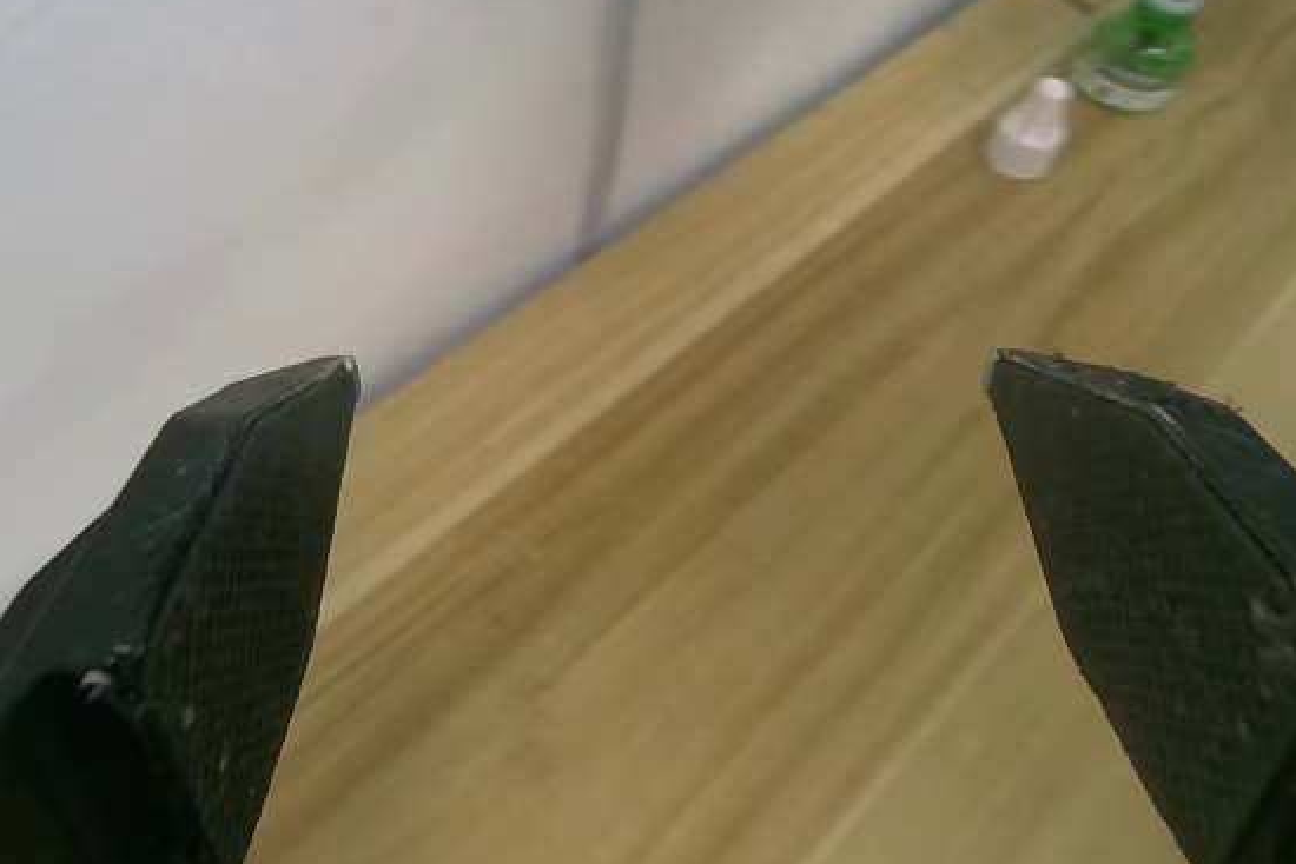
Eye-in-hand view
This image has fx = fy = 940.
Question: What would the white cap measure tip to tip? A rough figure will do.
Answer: 0.04 metres

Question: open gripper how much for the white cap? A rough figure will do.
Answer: 0.03 metres

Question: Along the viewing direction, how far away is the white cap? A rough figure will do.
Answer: 0.39 metres

